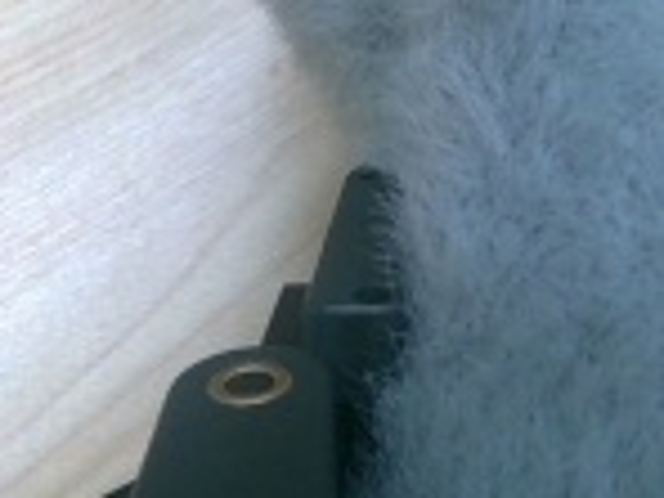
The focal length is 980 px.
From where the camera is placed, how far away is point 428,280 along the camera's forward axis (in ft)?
0.275

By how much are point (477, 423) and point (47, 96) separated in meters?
0.124

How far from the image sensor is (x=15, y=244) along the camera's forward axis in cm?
17.2

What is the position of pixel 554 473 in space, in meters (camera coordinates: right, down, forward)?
(0.018, 0.018, 0.076)

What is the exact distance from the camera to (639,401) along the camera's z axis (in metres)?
0.076

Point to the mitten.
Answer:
[594, 163]

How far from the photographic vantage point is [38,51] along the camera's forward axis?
18.2 cm

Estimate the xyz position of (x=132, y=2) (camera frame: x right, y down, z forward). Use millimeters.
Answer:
(-35, -45, 186)

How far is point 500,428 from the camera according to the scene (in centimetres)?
7.8

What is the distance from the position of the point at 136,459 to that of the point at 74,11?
0.081 meters

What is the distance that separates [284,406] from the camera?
0.076 m

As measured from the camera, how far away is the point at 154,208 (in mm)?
174

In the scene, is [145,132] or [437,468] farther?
[145,132]

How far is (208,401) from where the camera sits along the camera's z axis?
77mm

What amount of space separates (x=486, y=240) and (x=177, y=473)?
1.24 inches

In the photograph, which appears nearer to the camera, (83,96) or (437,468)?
(437,468)
